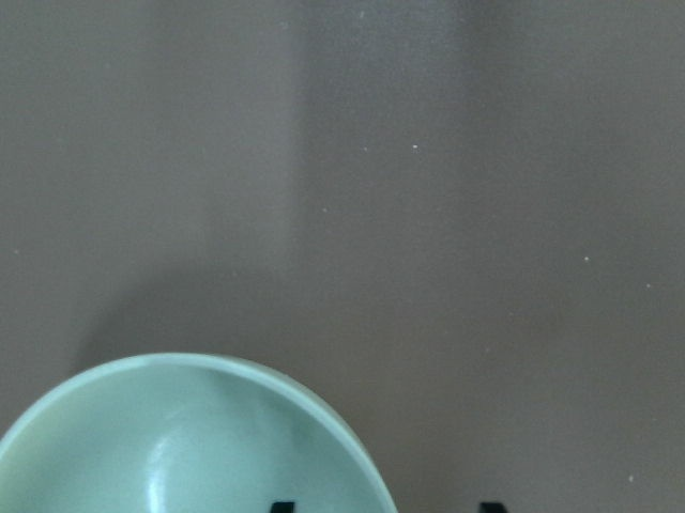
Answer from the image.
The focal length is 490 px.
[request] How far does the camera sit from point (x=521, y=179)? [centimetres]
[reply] 18.7 centimetres or so.
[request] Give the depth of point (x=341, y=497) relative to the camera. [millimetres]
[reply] It's roughly 181 millimetres from the lens.
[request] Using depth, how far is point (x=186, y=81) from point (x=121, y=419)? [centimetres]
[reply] ~13.0 centimetres
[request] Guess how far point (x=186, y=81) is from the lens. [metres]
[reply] Roughly 0.198 metres from the viewpoint.
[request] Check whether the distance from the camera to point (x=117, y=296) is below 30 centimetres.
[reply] Yep.
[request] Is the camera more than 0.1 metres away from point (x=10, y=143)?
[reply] Yep.
